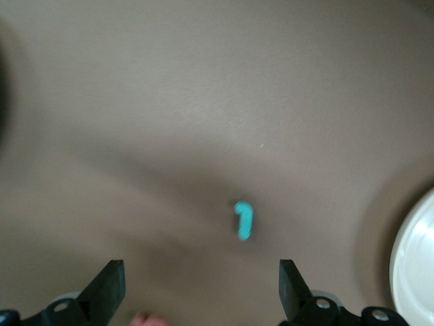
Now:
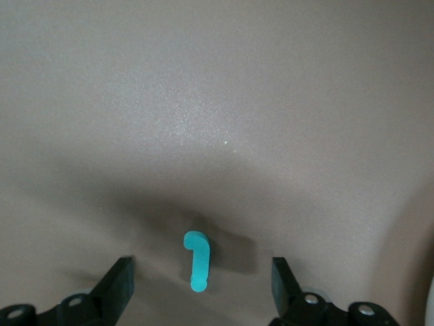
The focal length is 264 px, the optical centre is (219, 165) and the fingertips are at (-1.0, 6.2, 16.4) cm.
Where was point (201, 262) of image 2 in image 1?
[246, 221]
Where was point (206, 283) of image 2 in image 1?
[249, 234]
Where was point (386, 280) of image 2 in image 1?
[367, 234]
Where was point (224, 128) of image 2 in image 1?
[261, 135]
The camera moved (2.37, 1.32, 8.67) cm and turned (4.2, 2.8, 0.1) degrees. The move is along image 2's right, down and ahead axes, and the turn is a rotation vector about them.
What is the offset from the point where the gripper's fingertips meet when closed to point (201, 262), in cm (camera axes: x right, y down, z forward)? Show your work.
In image 1: (246, 221)
Lens distortion: small
Corrected for the turn = (246, 221) rotated by (-4.2, -2.8, -0.1) degrees = (234, 241)
Shift in x = 234 − 201 = 33 px
Pixels from centre = 234 − 219 = 15 px
Depth = (focal length × move right − pixels from centre × move ahead) / shift = (264 × 2.37 − 15 × 8.67) / 33 = (625.68 − 130.05) / 33 = 495.63 / 33 = 15.0 cm
Right of the camera = (x − centre x) × depth / focal length = (201 − 219) × 15.0 / 264 = -1.0 cm
Down from the camera = (y − centre y) × depth / focal length = (262 − 165) × 15.0 / 264 = 5.5 cm
Offset = (right, down, depth) − fingertips = (-1.0, 5.5, 15.0) − (-1.0, 6.2, 16.4) = (0.0, -0.7, -1.4) cm
If I closed now, would that point be between the fingertips? yes
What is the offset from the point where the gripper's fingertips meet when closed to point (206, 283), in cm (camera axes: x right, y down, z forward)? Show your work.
In image 1: (249, 234)
Lens distortion: small
Corrected for the turn = (249, 234) rotated by (-4.2, -2.8, -0.1) degrees = (237, 255)
Shift in x = 237 − 206 = 31 px
Pixels from centre = 237 − 219 = 18 px
Depth = (focal length × move right − pixels from centre × move ahead) / shift = (264 × 2.37 − 18 × 8.67) / 31 = (625.68 − 156.06) / 31 = 469.62 / 31 = 15.1 cm
Right of the camera = (x − centre x) × depth / focal length = (206 − 219) × 15.1 / 264 = -0.7 cm
Down from the camera = (y − centre y) × depth / focal length = (283 − 165) × 15.1 / 264 = 6.7 cm
Offset = (right, down, depth) − fingertips = (-0.7, 6.7, 15.1) − (-1.0, 6.2, 16.4) = (0.3, 0.5, -1.3) cm
If I closed now, would that point be between the fingertips? yes
